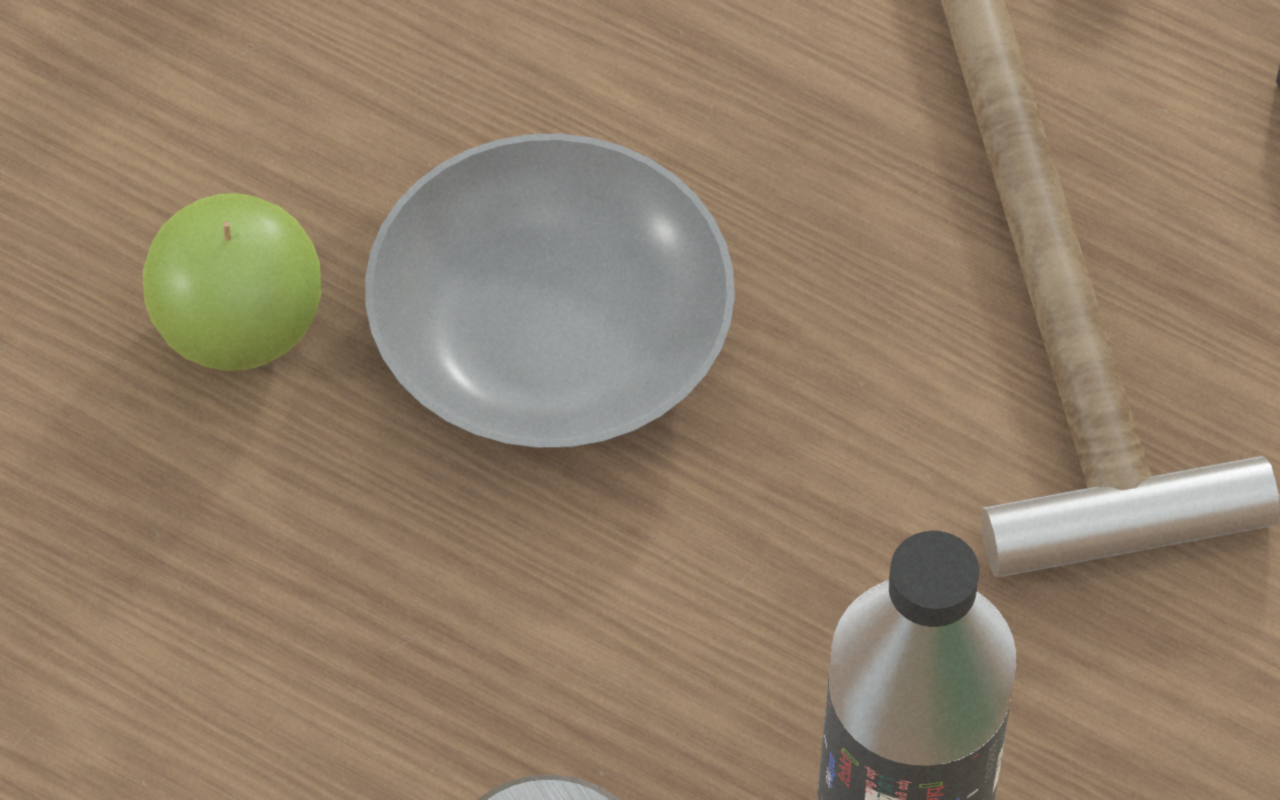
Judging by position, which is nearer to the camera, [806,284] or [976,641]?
[976,641]

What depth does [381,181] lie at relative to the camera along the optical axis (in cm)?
207.8

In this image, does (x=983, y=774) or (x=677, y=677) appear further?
(x=677, y=677)

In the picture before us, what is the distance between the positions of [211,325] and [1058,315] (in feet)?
1.071

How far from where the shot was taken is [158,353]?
80.15 inches

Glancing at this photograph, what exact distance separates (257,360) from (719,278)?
0.181m

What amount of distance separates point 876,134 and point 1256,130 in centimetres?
15.2

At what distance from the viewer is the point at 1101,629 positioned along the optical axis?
1.979m

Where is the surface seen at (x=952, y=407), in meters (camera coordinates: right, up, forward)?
(0.121, -0.003, 2.028)

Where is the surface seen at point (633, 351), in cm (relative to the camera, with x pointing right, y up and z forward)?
(-0.3, 1.9, 203.4)

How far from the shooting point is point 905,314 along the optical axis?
204.9 cm

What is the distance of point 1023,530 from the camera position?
197.1 centimetres

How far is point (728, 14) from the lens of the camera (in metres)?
2.121

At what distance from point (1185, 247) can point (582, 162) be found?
0.241 meters

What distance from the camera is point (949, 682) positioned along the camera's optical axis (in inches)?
70.17

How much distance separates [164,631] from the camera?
197.3cm
